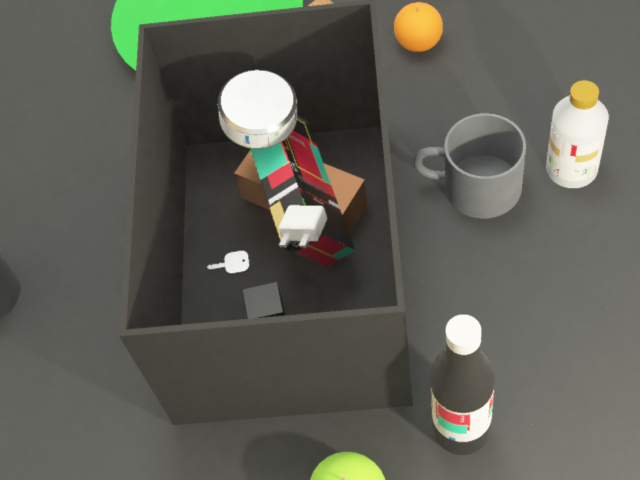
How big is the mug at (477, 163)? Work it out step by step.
Actual size ≈ 11.6 cm
Opposite edges: (452, 128), (511, 208)
Apparent size = √((511 - 452)² + (208 - 128)²) = 99 px
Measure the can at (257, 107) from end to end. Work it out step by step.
Actual size ≈ 8.8 cm
Opposite edges: (257, 70), (257, 148)
Apparent size = 148 - 70 = 78 px
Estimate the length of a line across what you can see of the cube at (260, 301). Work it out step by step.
Actual size ≈ 4.1 cm
Opposite edges: (245, 305), (281, 298)
Apparent size = √((281 - 245)² + (305 - 298)²) = 37 px
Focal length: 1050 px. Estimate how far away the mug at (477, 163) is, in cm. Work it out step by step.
Distance = focal length × actual size / apparent size = 1050 × 11.6 / 99 = 123.0 cm
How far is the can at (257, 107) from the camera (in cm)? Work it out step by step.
Distance = focal length × actual size / apparent size = 1050 × 8.8 / 78 = 118.5 cm
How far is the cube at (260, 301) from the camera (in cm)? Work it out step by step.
Distance = focal length × actual size / apparent size = 1050 × 4.1 / 37 = 116.4 cm
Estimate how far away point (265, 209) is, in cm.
127.3
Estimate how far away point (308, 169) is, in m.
1.17
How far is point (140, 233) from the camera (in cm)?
104.9
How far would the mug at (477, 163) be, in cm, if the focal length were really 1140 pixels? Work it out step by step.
Distance = focal length × actual size / apparent size = 1140 × 11.6 / 99 = 133.6 cm
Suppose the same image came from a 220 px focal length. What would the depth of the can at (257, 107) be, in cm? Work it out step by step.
Distance = focal length × actual size / apparent size = 220 × 8.8 / 78 = 24.8 cm
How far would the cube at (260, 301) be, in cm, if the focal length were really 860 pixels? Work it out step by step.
Distance = focal length × actual size / apparent size = 860 × 4.1 / 37 = 95.3 cm
